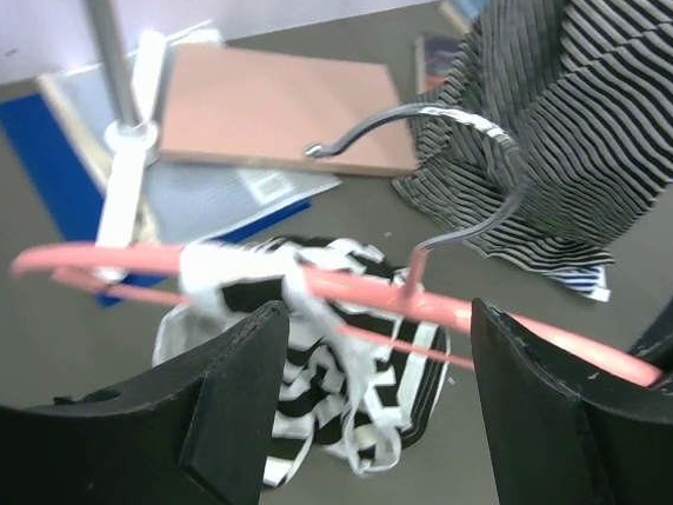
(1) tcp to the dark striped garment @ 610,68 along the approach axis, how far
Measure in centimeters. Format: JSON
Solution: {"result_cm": 25.7}
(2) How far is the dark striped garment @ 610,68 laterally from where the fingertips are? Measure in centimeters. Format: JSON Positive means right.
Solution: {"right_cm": 18.0}
